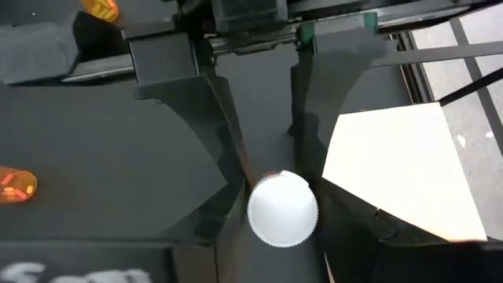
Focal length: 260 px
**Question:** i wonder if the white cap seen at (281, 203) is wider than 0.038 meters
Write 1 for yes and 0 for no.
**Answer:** 0

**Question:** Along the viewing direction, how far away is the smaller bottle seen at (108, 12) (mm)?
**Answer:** approximately 366 millimeters

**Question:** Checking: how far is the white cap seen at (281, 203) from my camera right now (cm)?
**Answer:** approximately 9 centimeters

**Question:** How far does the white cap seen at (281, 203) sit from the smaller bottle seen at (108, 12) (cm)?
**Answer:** approximately 41 centimeters

